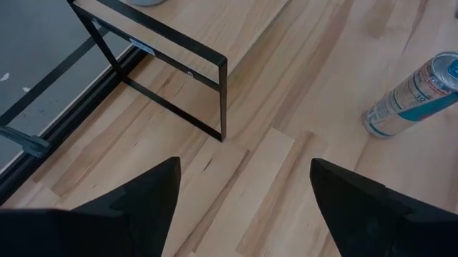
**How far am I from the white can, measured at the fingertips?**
0.258 m

